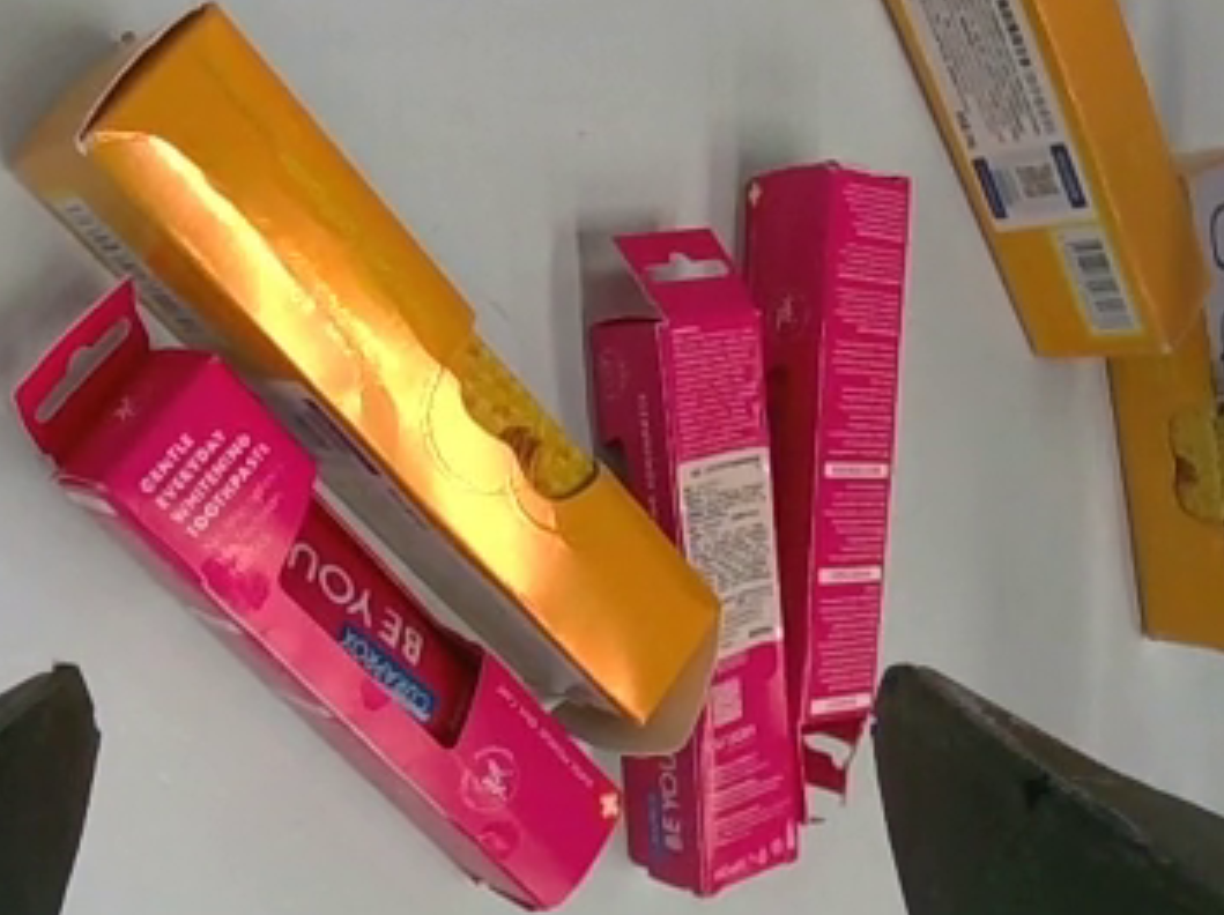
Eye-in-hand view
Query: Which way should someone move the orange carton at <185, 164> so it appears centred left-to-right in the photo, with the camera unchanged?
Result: right
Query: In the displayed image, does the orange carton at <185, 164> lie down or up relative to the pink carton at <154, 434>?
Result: up
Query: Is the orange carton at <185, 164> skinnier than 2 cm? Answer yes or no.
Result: no
